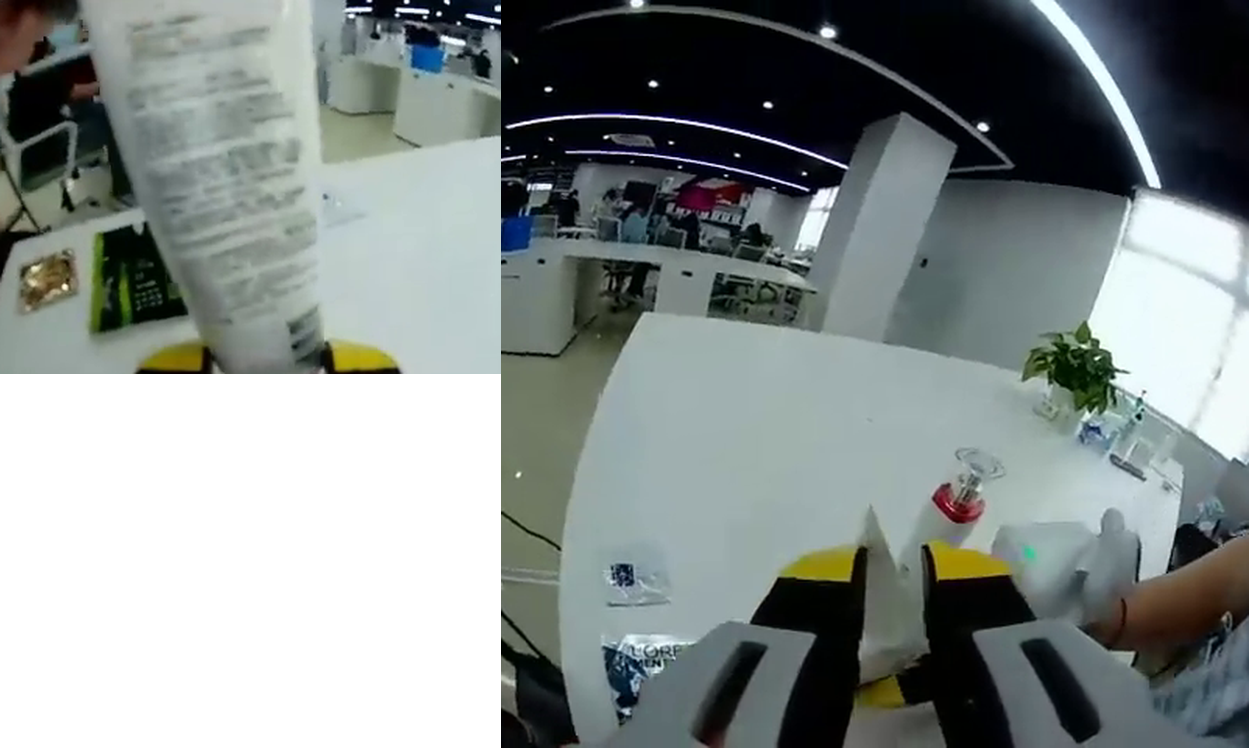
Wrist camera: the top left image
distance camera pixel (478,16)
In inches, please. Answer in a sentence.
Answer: Seen from the camera, pixel (478,16) lies at a depth of 137.9 inches.
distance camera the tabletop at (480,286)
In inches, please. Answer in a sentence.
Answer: Seen from the camera, the tabletop at (480,286) lies at a depth of 6.5 inches.
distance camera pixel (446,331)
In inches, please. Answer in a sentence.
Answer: Seen from the camera, pixel (446,331) lies at a depth of 5.5 inches.
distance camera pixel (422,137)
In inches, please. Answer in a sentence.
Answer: Seen from the camera, pixel (422,137) lies at a depth of 91.7 inches.
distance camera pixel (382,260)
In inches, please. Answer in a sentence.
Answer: Seen from the camera, pixel (382,260) lies at a depth of 8.2 inches.
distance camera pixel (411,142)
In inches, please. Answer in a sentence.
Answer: Seen from the camera, pixel (411,142) lies at a depth of 97.4 inches.
